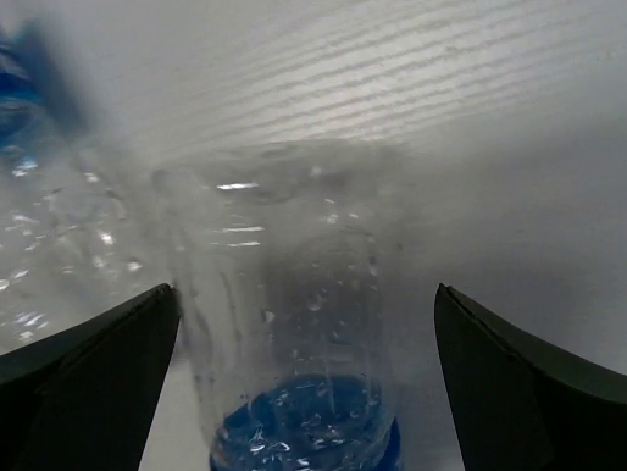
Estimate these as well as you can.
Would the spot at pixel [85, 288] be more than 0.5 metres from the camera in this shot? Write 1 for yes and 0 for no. 0
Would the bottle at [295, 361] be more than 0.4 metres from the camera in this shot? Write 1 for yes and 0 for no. 0
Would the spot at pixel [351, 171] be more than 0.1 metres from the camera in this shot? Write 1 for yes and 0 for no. 1
